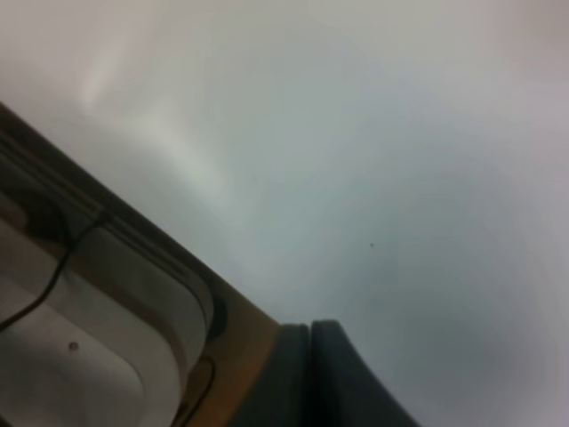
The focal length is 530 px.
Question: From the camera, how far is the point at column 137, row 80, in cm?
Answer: Approximately 26.6 centimetres.

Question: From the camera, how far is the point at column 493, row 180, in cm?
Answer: Approximately 26.8 centimetres.

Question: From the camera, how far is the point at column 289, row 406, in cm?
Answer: Approximately 8.3 centimetres.

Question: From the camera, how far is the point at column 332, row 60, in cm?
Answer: Approximately 26.0 centimetres.

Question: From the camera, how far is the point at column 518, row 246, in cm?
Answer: Approximately 27.1 centimetres.

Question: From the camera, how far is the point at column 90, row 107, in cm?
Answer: Approximately 26.7 centimetres.

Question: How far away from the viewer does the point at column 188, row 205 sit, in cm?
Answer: Approximately 26.8 centimetres.

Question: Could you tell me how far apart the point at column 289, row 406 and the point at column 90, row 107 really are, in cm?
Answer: Approximately 22.3 centimetres.

